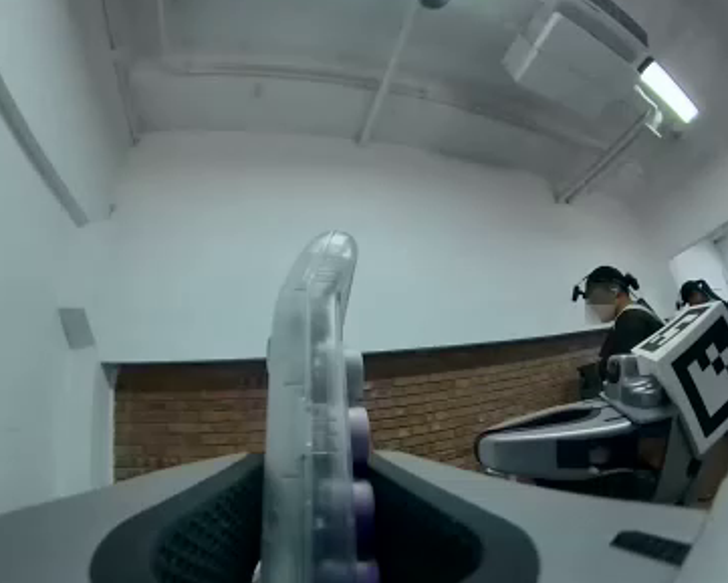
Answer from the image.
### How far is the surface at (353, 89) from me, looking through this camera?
213cm

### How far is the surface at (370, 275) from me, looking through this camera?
205cm

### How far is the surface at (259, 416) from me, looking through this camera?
162cm

